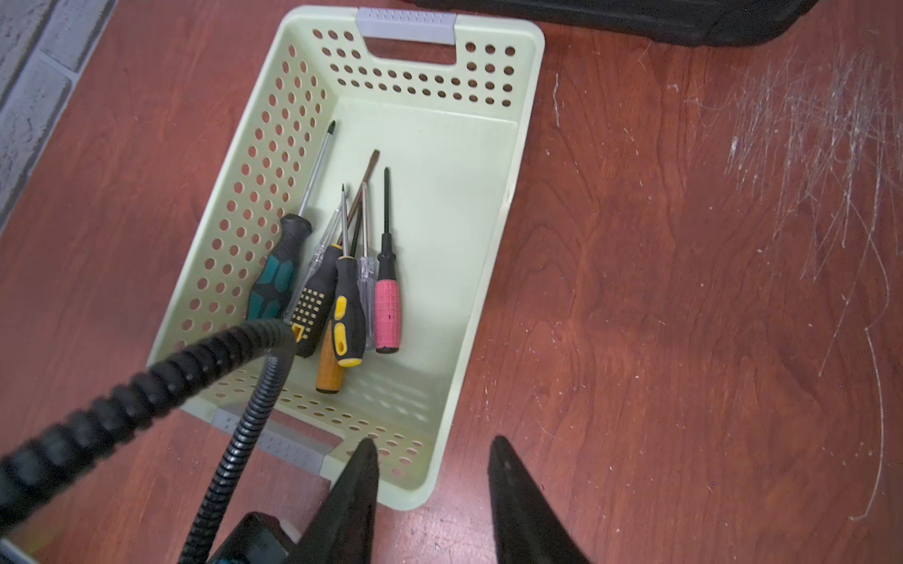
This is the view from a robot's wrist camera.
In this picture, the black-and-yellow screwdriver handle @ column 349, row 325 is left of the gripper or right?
left
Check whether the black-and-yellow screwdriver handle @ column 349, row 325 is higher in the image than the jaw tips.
yes
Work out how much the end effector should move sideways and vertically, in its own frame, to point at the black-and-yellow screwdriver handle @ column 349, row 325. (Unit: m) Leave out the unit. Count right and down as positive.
[-0.072, 0.052]
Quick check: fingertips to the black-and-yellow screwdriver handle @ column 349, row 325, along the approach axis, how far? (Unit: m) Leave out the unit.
0.142
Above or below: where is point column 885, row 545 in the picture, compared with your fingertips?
below
